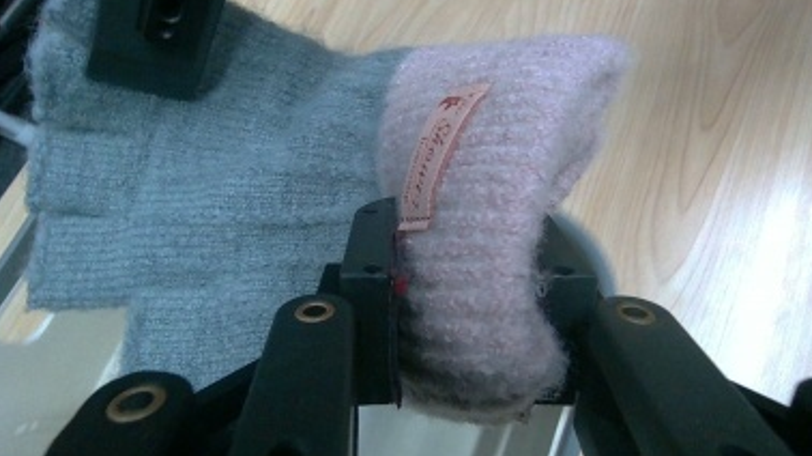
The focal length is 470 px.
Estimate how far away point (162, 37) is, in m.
0.093
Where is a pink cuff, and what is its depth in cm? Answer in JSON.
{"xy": [508, 181], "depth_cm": 8.2}
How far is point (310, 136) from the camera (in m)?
0.122
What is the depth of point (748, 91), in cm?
24.7
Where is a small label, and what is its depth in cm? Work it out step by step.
Position in the image: (443, 153)
Edge pixels: (403, 230), (465, 87)
Apparent size = √((465 − 403)² + (230 − 87)²) = 156 px
True size ≈ 3.3 cm
Distance from the camera = focal length × true size / apparent size = 470 × 3.3 / 156 = 9.9 cm
